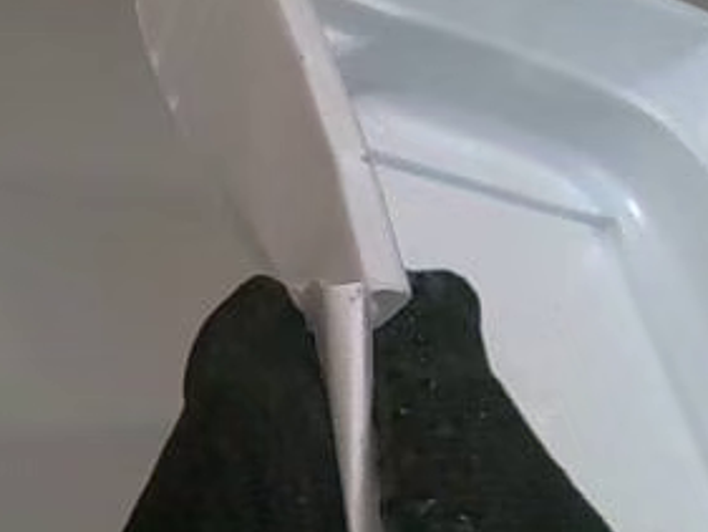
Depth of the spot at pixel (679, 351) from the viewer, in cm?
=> Maybe 18.2 cm.
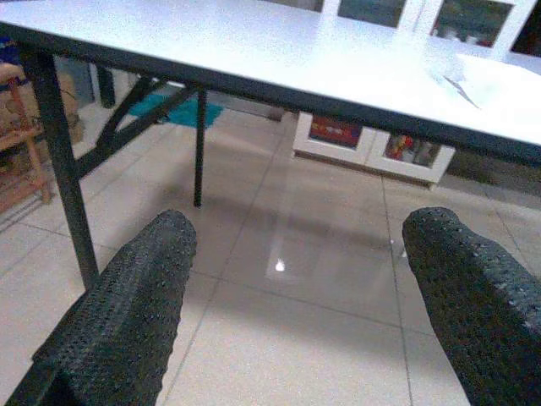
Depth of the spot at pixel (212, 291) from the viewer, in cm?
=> Maybe 98.5 cm.
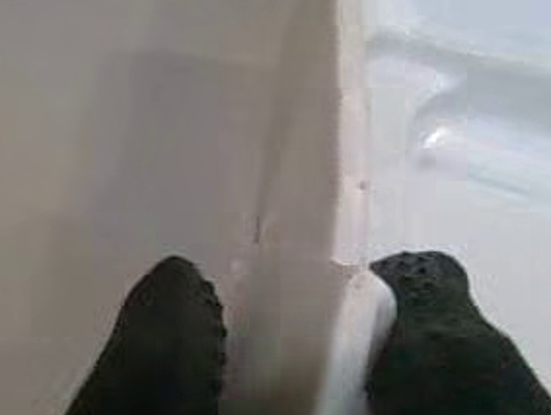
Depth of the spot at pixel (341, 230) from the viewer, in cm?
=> Maybe 9.4 cm.
